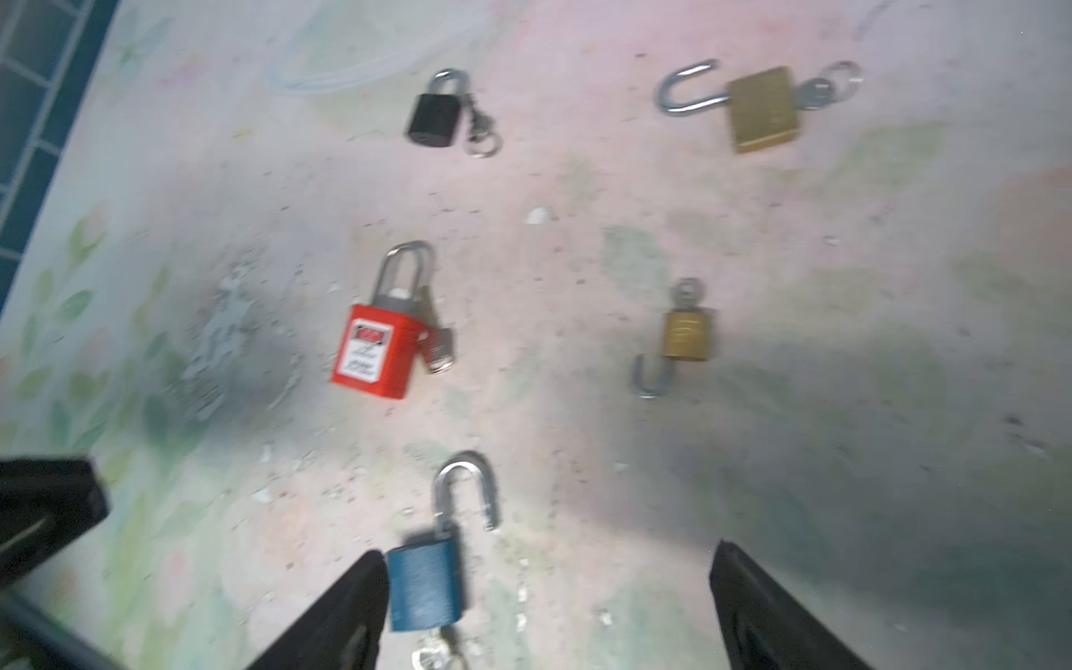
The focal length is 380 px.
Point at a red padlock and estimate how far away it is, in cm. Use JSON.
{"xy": [385, 329], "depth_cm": 21.1}
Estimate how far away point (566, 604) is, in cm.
17.6
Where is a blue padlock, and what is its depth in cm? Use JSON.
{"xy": [422, 564], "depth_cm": 18.6}
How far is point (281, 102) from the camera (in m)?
0.313
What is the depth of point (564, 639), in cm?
17.4
